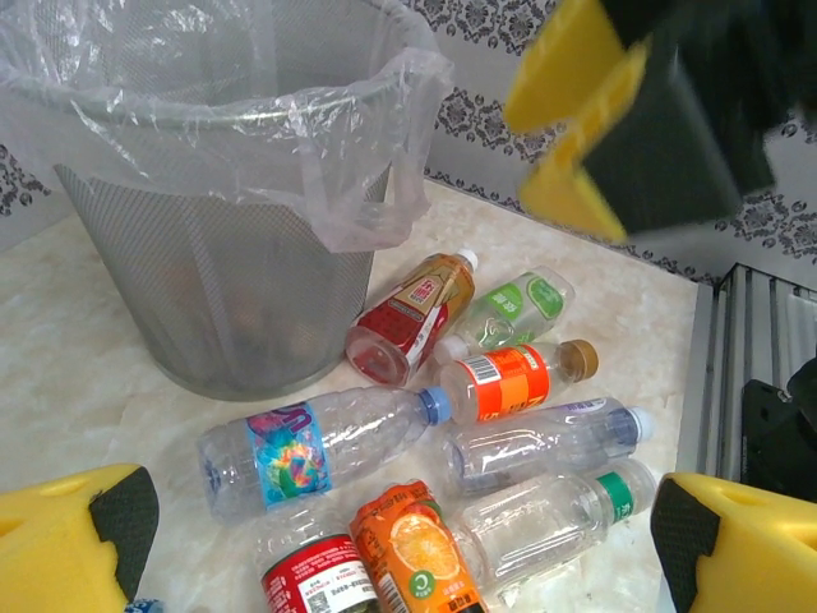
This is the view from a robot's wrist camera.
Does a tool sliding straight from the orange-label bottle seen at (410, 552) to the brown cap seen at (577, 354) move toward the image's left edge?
No.

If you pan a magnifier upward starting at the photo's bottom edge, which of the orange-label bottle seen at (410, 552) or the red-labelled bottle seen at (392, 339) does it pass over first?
The orange-label bottle.

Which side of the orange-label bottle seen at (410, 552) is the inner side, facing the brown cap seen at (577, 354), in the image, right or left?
Right.

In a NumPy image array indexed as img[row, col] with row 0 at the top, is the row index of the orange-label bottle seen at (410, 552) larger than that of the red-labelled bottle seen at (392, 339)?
Yes.

